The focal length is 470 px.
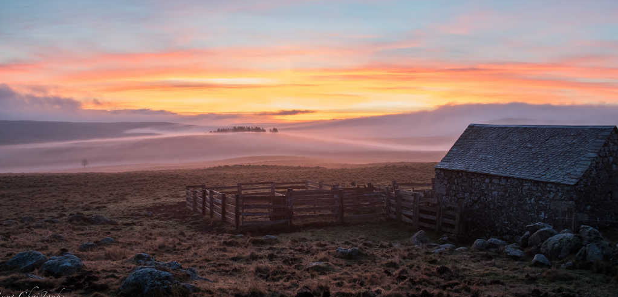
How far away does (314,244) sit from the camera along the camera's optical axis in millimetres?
18237

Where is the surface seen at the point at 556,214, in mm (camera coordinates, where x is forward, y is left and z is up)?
(17345, -9240, -2462)

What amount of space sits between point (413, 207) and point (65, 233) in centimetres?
1511

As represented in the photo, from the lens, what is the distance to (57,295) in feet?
35.7

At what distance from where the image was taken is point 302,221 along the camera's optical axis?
76.7 feet

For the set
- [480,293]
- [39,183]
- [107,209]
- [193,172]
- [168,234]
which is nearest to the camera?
[480,293]

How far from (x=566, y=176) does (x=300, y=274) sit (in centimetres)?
1089

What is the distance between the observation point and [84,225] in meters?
22.5

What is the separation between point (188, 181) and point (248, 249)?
27.6 meters

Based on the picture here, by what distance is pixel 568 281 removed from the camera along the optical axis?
1224cm

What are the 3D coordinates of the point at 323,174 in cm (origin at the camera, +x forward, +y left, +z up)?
(4881, -148, -269)

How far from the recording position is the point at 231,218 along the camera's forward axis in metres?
22.7

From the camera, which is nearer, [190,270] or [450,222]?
[190,270]

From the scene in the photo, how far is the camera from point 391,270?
13870mm

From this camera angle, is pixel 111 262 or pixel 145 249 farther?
pixel 145 249

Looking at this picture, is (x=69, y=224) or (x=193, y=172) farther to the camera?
(x=193, y=172)

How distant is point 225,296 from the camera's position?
11.1 metres

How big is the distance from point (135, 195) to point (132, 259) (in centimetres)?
2153

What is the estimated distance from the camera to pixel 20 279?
11.9m

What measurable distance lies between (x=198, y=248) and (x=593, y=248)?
12999 mm

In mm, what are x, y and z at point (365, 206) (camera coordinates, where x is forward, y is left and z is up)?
(23708, -2851, -2923)

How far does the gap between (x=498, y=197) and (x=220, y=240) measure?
11.7 metres

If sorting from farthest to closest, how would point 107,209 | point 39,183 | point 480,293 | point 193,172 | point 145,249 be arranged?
point 193,172, point 39,183, point 107,209, point 145,249, point 480,293
